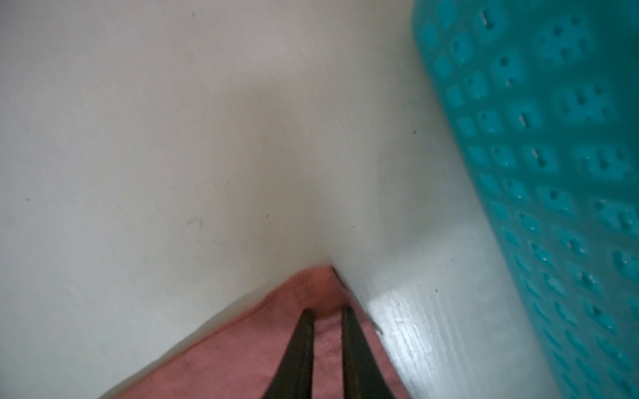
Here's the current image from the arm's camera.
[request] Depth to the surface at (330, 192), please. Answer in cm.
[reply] 9.8 cm or so.
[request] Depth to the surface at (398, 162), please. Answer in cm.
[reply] 9.9 cm or so.
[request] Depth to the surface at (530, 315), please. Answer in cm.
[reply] 10.6 cm or so.
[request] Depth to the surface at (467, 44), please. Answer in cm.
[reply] 6.8 cm or so.
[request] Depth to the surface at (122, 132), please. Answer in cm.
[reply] 8.9 cm or so.
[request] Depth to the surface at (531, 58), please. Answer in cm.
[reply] 5.3 cm or so.
